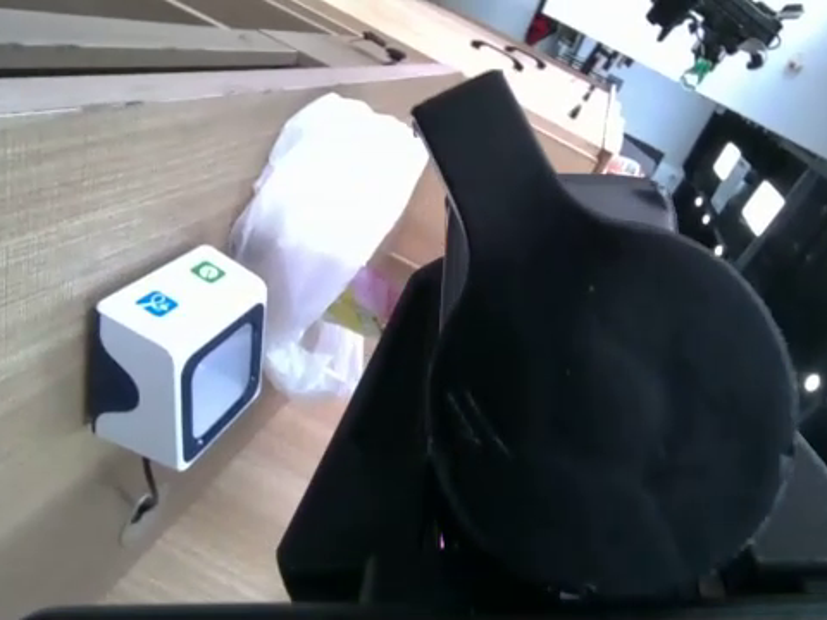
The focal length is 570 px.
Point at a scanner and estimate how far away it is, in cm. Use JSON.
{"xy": [180, 360], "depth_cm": 32.4}
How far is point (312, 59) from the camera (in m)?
0.582
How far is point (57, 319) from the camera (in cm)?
30.1
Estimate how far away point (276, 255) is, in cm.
41.5
